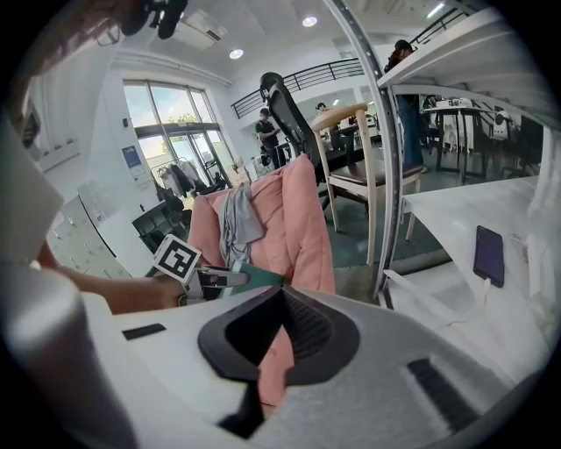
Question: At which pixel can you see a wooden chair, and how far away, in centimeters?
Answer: x=359, y=167, 64 centimetres

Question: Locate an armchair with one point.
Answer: x=294, y=219

